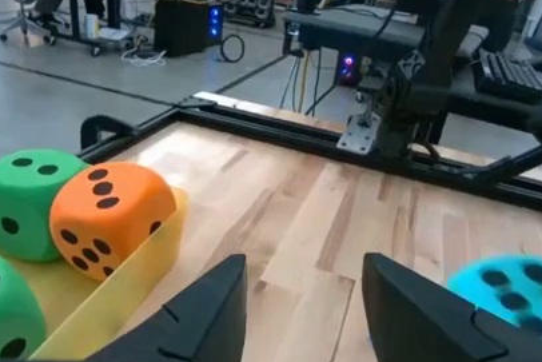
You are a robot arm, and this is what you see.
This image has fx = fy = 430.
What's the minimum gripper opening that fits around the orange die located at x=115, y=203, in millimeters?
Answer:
102 mm
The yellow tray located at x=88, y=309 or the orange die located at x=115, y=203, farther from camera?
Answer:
the orange die
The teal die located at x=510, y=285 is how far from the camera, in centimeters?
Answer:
26.0 cm
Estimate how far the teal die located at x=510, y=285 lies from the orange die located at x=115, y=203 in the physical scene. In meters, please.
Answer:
0.284 m
